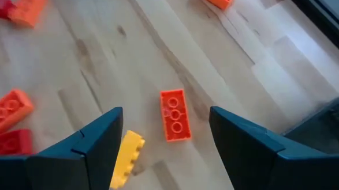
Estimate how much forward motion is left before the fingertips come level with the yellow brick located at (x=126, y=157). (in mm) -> 77 mm from the fingertips.
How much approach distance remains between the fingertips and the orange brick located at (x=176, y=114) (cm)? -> I'd say 11.6 cm.
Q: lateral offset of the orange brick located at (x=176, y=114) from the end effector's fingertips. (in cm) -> Just about 1.8 cm right.
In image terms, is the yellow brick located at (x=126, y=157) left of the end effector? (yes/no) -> Yes
